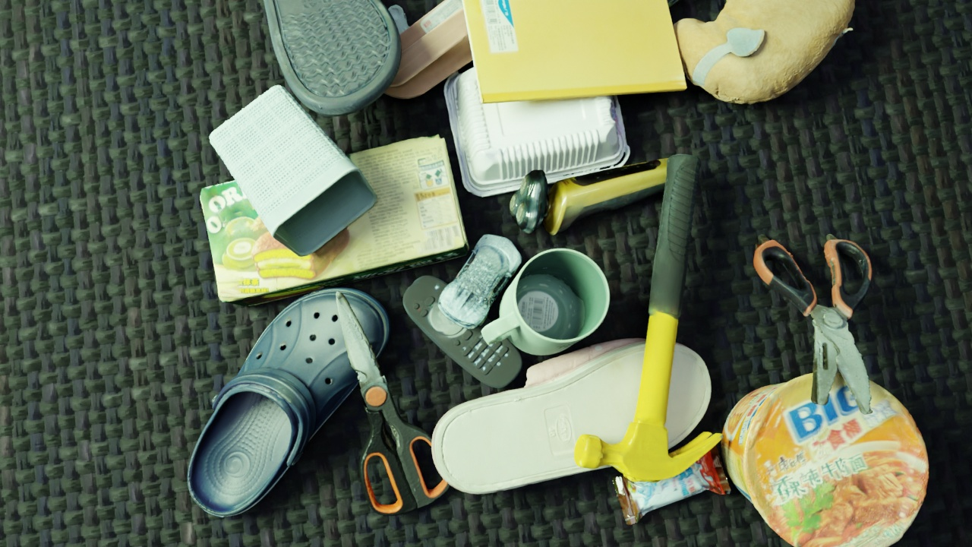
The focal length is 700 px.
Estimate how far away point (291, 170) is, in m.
0.565
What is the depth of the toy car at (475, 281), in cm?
67.4
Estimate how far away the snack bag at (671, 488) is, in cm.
66.3
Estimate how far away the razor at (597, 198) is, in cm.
68.2
